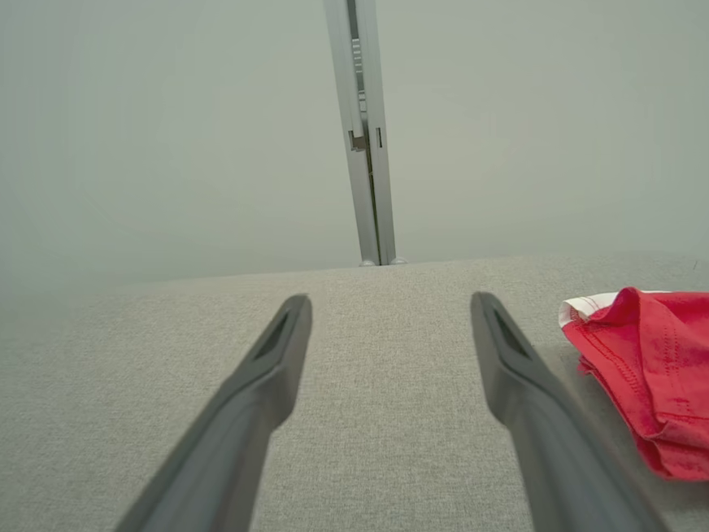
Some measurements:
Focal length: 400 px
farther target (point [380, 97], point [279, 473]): Point [380, 97].
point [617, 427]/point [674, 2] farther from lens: Point [674, 2].
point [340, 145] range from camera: 75 cm.
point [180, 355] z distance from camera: 38 cm.
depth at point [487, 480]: 24 cm.
